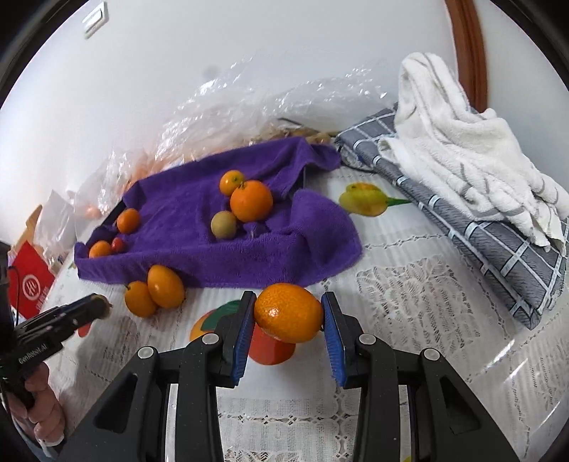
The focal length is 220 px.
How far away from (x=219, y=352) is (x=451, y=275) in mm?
161

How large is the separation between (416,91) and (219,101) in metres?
0.311

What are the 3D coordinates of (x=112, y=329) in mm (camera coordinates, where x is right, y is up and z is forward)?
(-183, -91, 159)

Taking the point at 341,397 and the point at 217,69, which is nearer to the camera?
the point at 341,397

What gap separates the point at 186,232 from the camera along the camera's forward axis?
0.756 feet

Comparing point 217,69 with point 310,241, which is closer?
point 310,241

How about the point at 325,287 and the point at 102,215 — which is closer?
the point at 325,287

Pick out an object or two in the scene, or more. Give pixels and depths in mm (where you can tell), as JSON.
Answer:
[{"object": "red box", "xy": [30, 284]}, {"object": "folded grey checked cloth", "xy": [480, 227]}, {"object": "yellow-green fruit", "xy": [223, 225], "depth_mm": 196}, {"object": "white towel", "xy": [462, 156], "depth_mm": 136}]

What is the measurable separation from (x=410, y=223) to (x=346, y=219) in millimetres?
69

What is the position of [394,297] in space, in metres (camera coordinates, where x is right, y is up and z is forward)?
(0.072, -0.038, 0.134)

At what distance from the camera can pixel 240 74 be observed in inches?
10.47

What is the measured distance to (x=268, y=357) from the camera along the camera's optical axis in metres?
0.125

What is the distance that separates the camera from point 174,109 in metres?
0.350

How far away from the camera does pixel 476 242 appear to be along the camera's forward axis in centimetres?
12.0

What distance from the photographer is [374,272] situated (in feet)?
0.500

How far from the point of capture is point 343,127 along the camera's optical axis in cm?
32.4

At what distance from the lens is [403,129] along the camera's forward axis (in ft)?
0.723

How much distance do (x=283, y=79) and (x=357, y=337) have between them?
0.408 meters
